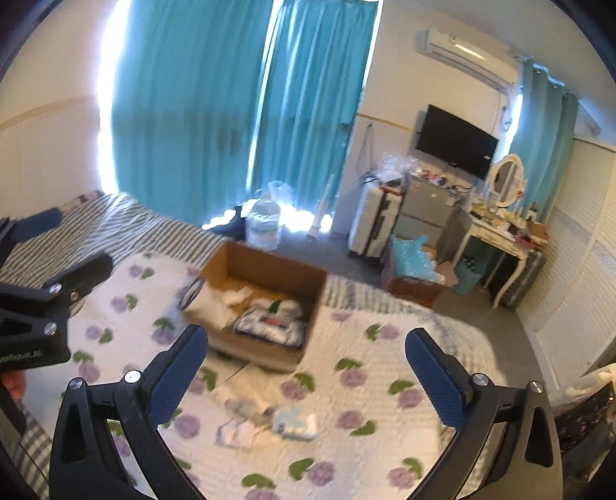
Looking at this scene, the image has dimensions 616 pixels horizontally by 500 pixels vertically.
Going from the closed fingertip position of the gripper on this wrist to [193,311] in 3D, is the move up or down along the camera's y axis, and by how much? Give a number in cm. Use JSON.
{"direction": "down", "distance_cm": 4.8}

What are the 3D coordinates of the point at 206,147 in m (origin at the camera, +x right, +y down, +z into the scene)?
(-0.732, -0.810, 1.486)

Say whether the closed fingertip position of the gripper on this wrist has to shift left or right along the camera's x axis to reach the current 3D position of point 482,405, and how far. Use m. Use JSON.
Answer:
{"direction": "right", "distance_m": 0.056}

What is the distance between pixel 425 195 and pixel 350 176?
0.722 meters

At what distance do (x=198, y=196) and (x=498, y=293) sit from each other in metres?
2.780

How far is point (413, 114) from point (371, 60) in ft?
1.992

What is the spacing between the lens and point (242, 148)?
195.7cm

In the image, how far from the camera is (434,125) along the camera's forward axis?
1.516 m

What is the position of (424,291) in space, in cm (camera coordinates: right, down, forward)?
(80.8, 22.4, 147.3)

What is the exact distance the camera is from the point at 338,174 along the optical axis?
2.115 metres

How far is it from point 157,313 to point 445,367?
520mm

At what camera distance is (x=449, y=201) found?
5.111ft

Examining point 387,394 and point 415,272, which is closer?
point 387,394

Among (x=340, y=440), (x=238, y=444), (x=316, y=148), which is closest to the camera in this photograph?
(x=238, y=444)

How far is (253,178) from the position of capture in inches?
89.51

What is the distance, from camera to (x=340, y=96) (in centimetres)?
173.6

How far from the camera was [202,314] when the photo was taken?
0.355m

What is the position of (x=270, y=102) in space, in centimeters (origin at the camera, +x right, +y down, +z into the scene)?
(-33.6, -147.1, 186.5)

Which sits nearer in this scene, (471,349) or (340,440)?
(340,440)

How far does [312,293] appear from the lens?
507 mm

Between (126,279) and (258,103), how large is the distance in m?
2.026

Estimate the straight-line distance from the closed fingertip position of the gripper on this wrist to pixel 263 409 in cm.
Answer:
31.6

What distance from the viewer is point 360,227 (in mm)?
1843

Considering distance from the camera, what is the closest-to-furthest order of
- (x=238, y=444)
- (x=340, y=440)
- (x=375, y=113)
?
(x=238, y=444)
(x=340, y=440)
(x=375, y=113)

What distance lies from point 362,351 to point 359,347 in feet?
0.042

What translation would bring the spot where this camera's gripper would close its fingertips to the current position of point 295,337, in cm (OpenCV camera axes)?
(-2.0, 9.6, 25.3)

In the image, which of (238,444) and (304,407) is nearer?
(238,444)
